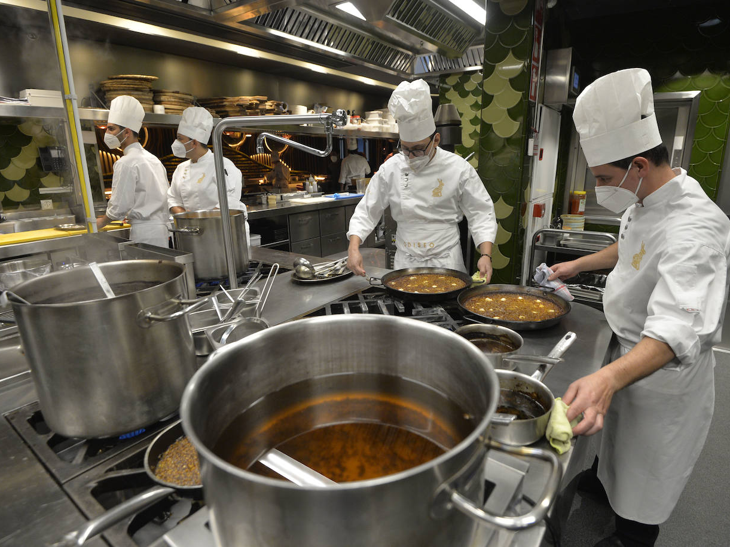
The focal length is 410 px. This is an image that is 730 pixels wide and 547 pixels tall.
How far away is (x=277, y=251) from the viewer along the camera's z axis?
3042 mm

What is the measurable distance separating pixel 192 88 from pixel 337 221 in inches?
103

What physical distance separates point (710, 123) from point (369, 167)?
5712 mm

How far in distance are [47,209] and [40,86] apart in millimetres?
1169

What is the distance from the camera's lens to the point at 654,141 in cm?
138

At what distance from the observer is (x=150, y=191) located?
377cm

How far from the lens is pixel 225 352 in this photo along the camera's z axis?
0.69 metres

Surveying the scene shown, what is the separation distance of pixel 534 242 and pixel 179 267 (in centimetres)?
341

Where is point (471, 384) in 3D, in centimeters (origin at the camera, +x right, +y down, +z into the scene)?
(17, 18, 65)

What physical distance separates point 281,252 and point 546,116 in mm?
2902

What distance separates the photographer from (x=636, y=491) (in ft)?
5.03

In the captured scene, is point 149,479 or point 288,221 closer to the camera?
point 149,479

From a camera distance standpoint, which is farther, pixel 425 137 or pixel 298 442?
pixel 425 137

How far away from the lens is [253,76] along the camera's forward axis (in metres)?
5.93

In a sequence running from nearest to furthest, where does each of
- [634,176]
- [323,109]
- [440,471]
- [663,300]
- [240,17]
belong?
[440,471]
[663,300]
[634,176]
[240,17]
[323,109]

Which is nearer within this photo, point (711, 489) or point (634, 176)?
point (634, 176)

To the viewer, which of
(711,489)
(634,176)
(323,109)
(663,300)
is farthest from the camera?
(323,109)

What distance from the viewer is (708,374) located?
4.85 feet

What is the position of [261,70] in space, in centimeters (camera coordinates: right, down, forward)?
(-148, -291, 592)

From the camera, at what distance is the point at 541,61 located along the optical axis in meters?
3.71

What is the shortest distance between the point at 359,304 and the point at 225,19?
3.14 metres

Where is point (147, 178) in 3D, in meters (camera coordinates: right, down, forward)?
(-1.94, -0.85, 3.72)

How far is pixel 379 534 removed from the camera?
17.3 inches
